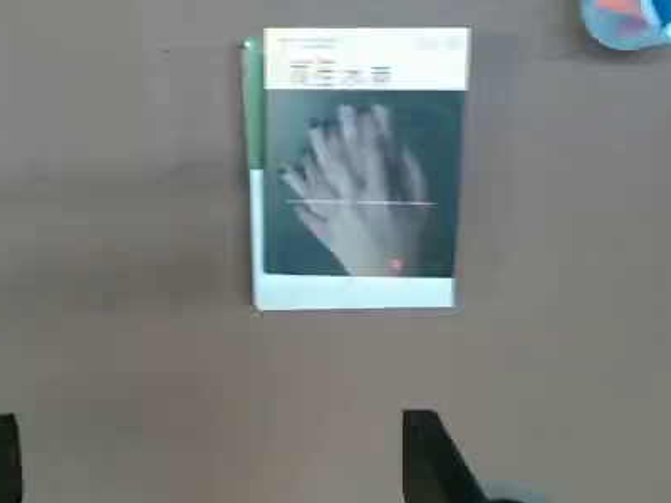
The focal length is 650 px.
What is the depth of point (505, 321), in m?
0.62
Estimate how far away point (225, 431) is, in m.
0.64
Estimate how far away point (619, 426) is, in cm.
62.8
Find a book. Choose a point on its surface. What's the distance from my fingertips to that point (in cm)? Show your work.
Where the fingertips would meet: at (216, 414), depth ≈ 15.6 cm
Book: at (353, 109), depth ≈ 54.3 cm
Forward = object depth − fingertip depth = 54.3 − 15.6 = 38.7 cm
Right of the fingertips ≈ 9.3 cm
Down from the fingertips ≈ -11.9 cm
Distance = √(forward² + right² + down²) = √(38.7² + 9.3² + (-11.9)²) = 41.5 cm
